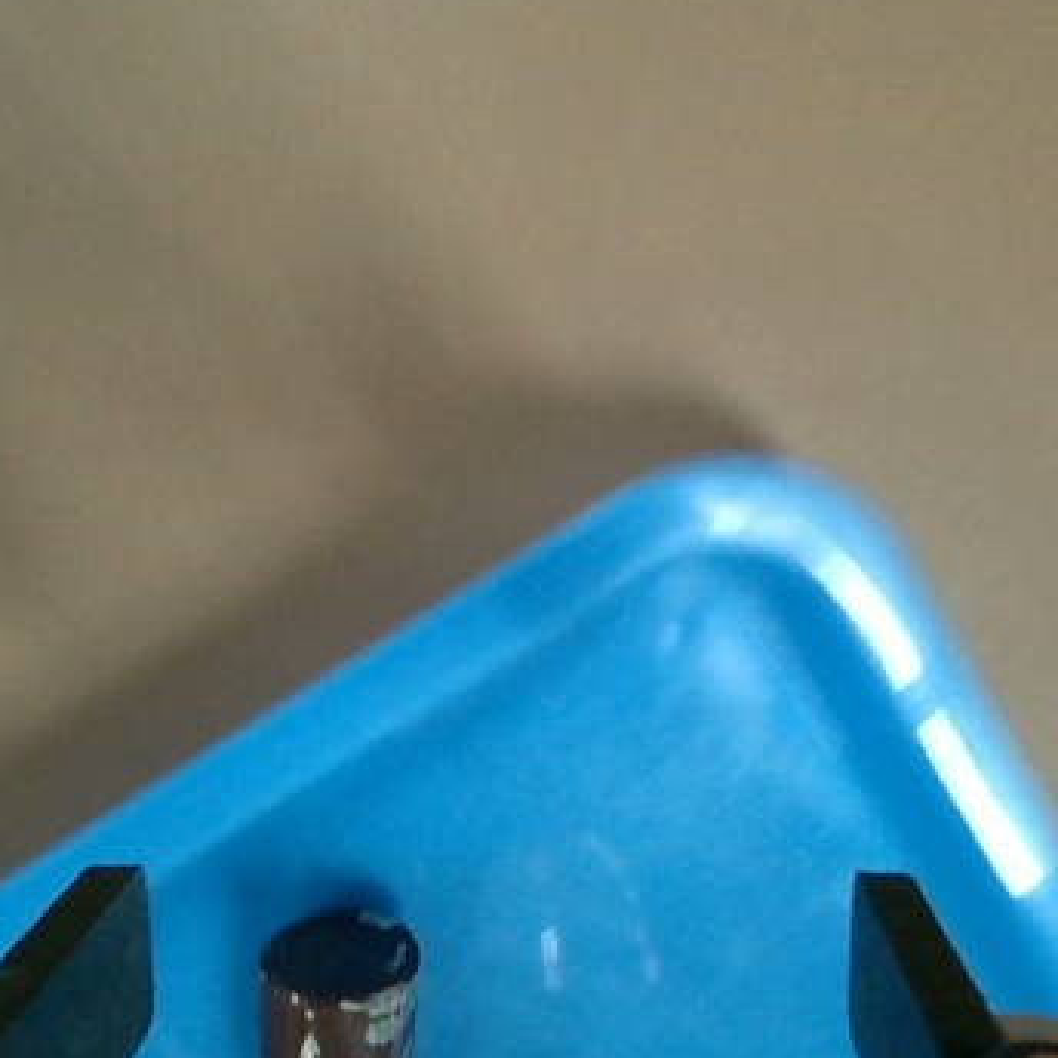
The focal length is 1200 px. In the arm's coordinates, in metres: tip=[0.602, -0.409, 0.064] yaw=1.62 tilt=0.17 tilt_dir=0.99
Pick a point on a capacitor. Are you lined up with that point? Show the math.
Capacitor: pixel (342, 1056)
Where the gripper would land: (473, 746)
Error right in the image ≈ -0.026 m
Error up in the image ≈ -0.046 m
Image right, in the arm's axes = (cos(yaw), sin(yaw)) = (cos(1.62), sin(1.62)) = (-0.049, 0.999)
Image up, in the arm's axes = (-sin(yaw), cos(yaw)) = (-0.999, -0.049)
Move = error right × image right + error up × image up = -0.026 × (-0.049, 0.999) + (-0.046) × (-0.999, -0.049) = (0.047, -0.024) m
New position = tip + move = (0.602, -0.409) + (0.047, -0.024) = (0.649, -0.433) m
Length of the move = √(0.047² + (-0.024)²) = 0.053 m
Lined up (within 0.02 m)? 0.053 ≥ 0.02, so no
